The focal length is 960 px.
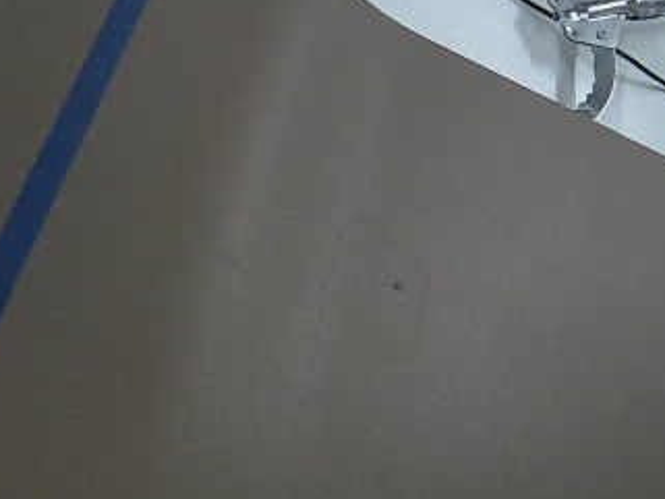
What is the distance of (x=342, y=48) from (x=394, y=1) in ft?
0.64

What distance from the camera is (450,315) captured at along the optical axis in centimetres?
34.0

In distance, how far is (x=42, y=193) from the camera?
0.30 metres

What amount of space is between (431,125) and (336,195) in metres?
0.06

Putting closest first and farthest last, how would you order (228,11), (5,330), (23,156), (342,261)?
1. (5,330)
2. (23,156)
3. (342,261)
4. (228,11)

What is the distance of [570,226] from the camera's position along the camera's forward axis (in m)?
0.38

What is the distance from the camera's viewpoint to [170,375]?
0.29 metres

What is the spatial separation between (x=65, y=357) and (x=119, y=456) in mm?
32

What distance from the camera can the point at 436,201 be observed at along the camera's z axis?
0.36 meters

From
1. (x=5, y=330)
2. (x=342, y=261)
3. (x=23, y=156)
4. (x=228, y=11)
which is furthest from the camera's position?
(x=228, y=11)

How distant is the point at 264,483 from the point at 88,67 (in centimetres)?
14.8

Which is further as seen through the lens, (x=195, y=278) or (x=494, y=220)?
(x=494, y=220)

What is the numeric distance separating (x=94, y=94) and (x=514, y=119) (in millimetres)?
170

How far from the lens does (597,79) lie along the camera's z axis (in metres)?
0.56

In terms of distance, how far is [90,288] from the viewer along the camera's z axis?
0.29 meters

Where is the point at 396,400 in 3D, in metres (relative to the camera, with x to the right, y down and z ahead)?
(0.021, 0.050, 0.318)

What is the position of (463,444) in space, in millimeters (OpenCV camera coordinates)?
(44, 65, 321)

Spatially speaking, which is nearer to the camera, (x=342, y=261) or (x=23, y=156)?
(x=23, y=156)

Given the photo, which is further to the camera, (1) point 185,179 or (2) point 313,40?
(2) point 313,40

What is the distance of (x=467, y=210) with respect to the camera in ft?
1.19

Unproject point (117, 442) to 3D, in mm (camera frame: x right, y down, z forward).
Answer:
(-60, 54, 278)

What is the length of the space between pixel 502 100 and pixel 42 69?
182 mm

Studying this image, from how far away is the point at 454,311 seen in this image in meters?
0.34
